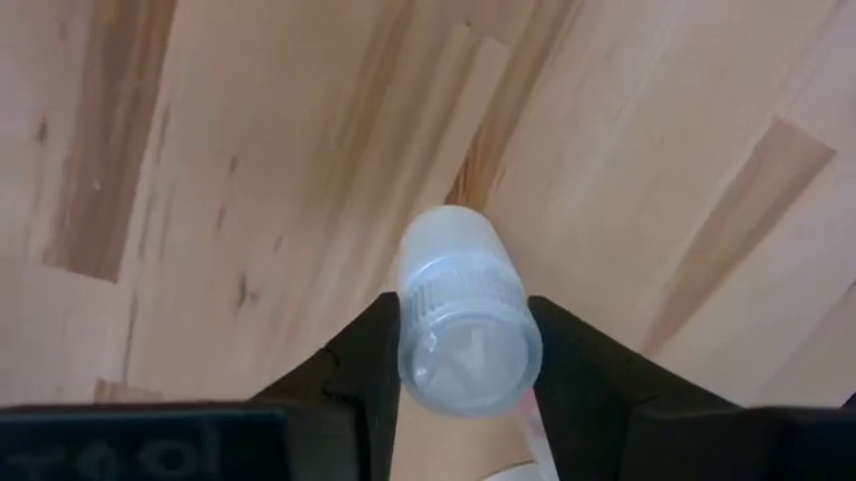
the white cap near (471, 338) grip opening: 1.1 inches
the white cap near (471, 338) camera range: 3.6 inches
